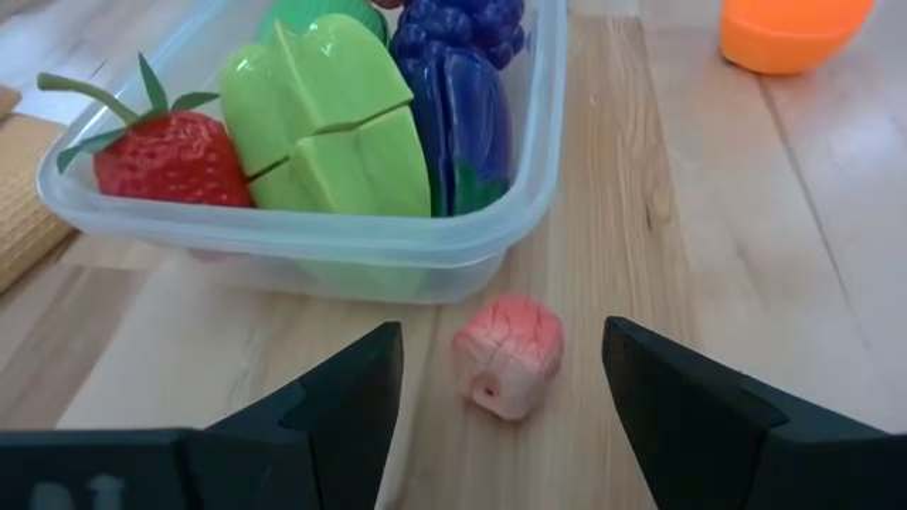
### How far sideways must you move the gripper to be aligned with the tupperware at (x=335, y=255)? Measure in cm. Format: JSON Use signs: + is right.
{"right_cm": -3.6}

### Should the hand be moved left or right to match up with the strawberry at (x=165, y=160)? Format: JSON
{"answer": "left"}

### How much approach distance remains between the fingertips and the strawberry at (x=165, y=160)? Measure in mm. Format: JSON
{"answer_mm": 9}

